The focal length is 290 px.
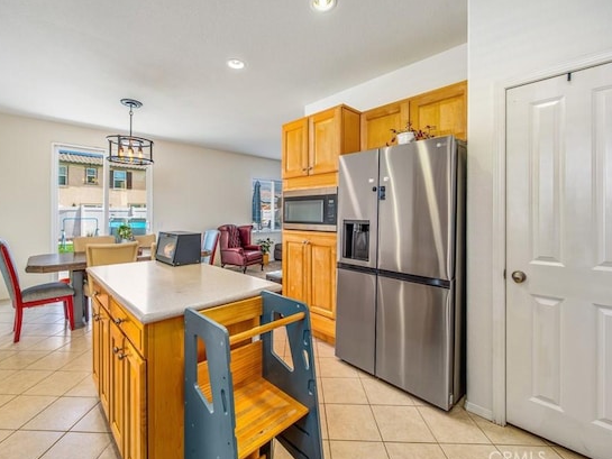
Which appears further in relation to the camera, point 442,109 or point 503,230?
point 442,109

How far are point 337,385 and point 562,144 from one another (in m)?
2.01

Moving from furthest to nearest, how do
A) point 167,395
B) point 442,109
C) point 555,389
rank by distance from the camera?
point 442,109, point 555,389, point 167,395

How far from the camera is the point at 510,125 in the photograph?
5.72 ft

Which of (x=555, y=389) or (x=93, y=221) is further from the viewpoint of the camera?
(x=93, y=221)

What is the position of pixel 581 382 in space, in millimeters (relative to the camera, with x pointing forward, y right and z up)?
(1560, 1387, -775)

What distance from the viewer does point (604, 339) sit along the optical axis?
150 cm

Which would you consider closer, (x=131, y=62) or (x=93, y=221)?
(x=131, y=62)

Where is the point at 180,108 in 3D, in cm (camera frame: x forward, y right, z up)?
(366, -166, 158)

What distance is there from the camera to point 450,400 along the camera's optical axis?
6.06ft

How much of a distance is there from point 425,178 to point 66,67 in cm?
328

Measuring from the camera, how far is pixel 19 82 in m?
2.80

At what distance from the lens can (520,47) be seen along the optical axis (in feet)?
5.60

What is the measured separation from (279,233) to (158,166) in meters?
3.42

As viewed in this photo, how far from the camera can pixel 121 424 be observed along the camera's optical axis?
1225 millimetres

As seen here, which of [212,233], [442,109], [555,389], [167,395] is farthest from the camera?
[212,233]

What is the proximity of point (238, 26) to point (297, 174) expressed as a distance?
132 cm

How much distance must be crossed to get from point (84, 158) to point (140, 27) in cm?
344

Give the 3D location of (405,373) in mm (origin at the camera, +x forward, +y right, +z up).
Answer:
(2001, 665, -972)

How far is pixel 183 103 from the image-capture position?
3514 millimetres

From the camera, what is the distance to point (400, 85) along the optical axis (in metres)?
2.78

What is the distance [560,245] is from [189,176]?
5682 millimetres

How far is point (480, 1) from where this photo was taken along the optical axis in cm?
184
